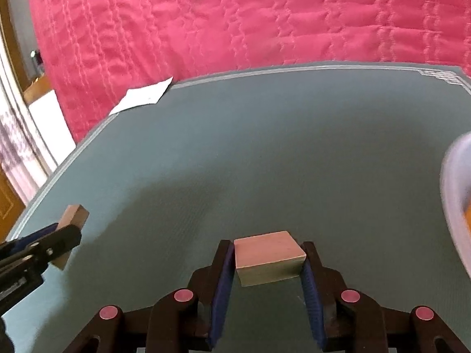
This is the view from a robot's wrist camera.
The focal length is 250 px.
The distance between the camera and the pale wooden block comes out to 10.4 cm.
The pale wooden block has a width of 3.0 cm.
